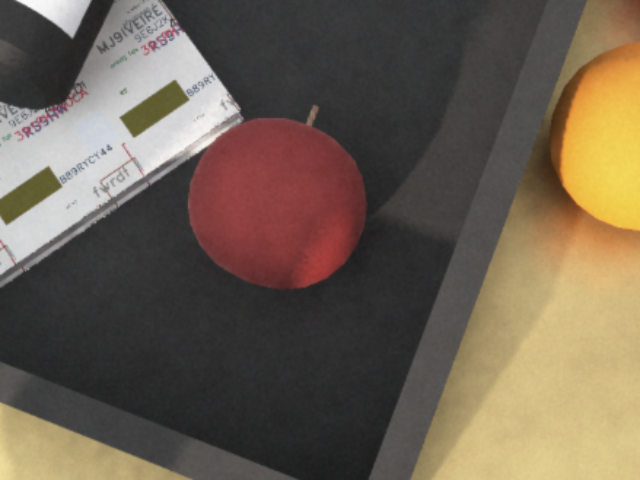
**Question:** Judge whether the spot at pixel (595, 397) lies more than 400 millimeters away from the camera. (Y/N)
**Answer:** Y

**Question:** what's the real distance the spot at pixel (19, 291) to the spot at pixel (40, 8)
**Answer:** roughly 125 millimeters

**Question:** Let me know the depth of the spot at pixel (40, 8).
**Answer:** roughly 520 millimeters

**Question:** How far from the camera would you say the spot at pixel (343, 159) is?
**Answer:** roughly 528 millimeters

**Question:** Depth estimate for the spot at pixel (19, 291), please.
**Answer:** roughly 578 millimeters

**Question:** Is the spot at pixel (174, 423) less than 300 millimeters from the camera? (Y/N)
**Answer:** N

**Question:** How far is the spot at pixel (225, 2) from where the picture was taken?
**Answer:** roughly 602 millimeters

